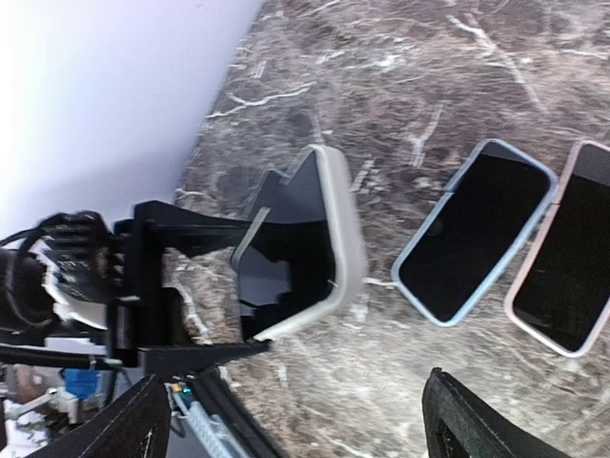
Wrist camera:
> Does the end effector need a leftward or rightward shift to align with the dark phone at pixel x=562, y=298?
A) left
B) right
B) right
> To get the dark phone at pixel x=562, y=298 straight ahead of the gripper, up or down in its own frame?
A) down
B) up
A) down
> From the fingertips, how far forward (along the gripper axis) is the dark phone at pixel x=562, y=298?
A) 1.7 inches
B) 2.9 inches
B) 2.9 inches
